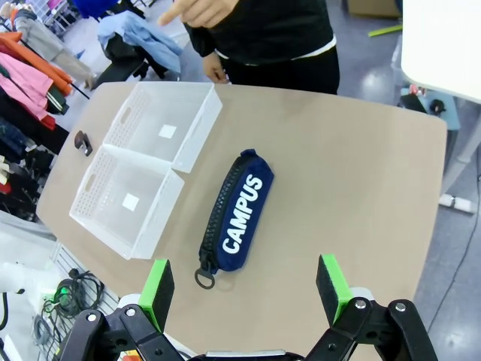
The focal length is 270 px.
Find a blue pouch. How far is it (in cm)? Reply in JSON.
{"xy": [248, 182], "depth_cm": 50.6}
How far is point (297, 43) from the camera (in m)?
0.622
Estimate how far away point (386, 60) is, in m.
1.535
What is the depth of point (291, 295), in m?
0.436
